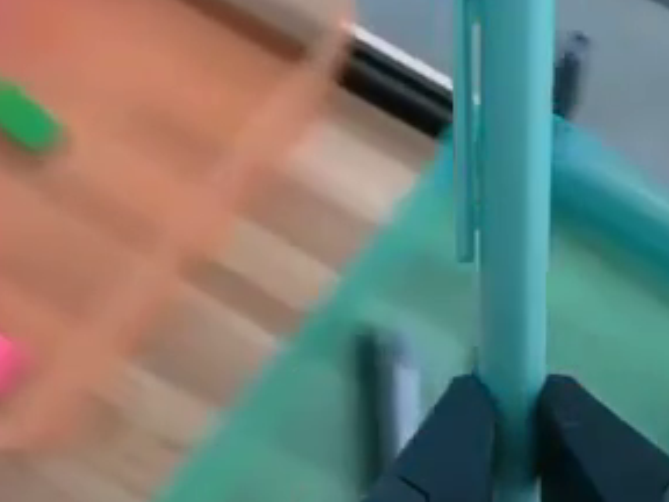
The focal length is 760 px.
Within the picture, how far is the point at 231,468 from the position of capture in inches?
13.03

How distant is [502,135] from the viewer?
93 millimetres

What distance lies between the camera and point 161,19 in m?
0.44

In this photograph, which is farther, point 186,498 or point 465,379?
point 186,498

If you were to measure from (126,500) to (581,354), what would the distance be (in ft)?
0.72

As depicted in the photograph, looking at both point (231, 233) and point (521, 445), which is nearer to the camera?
point (521, 445)

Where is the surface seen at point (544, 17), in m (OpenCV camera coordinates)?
(0.026, -0.029, 0.092)

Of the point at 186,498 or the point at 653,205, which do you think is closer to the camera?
the point at 186,498

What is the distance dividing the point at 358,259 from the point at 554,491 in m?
0.30

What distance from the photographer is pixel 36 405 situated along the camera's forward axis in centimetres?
33.0

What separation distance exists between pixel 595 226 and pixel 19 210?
0.944 ft

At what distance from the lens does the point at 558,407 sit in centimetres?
9.0

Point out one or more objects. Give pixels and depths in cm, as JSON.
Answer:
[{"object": "teal pen", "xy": [507, 142], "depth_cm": 9.2}]

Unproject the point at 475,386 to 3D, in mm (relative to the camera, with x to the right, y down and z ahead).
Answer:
(19, 18, 98)

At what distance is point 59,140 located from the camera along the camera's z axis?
396 millimetres

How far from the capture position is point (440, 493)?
0.07 metres

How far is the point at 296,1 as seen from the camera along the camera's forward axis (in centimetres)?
39.9

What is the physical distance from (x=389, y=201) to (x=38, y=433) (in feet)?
0.64
